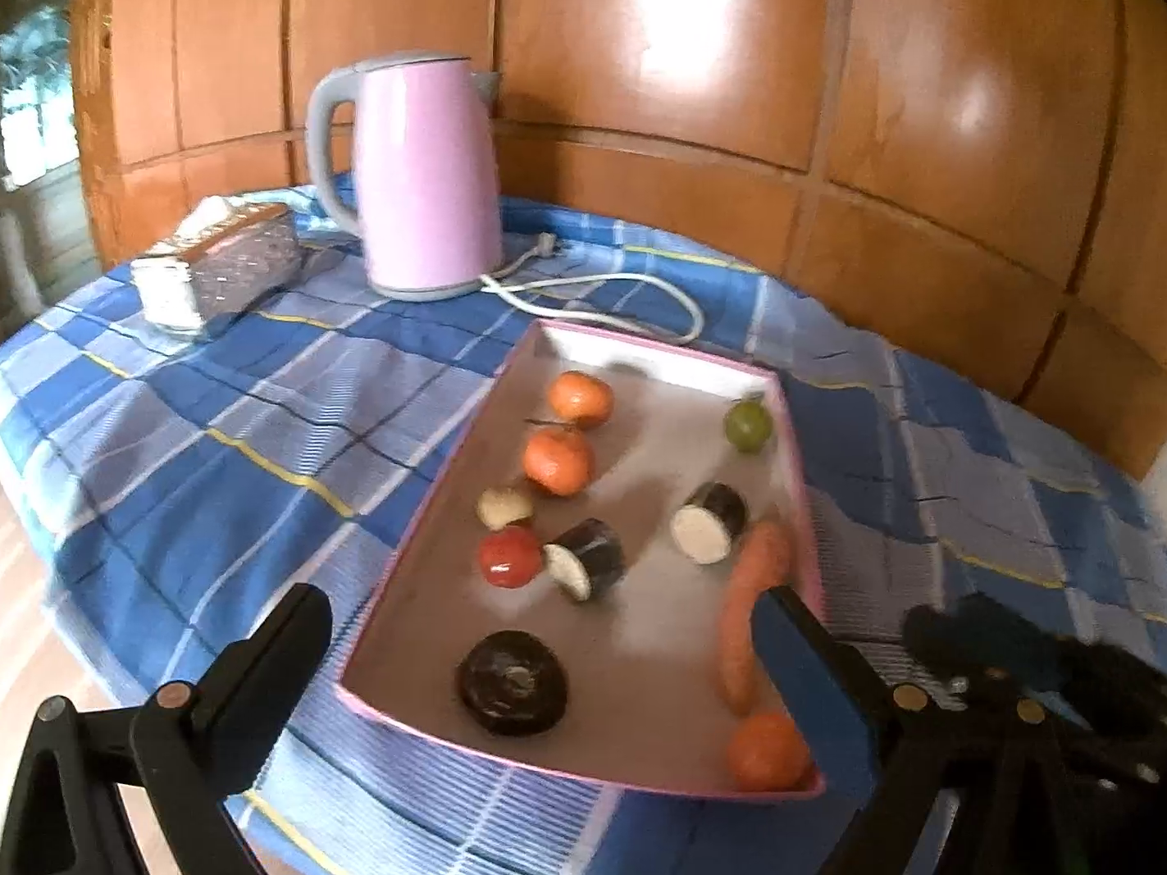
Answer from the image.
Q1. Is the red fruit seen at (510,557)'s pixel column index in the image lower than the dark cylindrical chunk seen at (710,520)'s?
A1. yes

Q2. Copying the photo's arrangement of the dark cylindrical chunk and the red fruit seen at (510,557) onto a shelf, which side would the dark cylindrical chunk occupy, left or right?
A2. right

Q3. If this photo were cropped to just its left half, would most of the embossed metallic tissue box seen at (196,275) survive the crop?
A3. yes

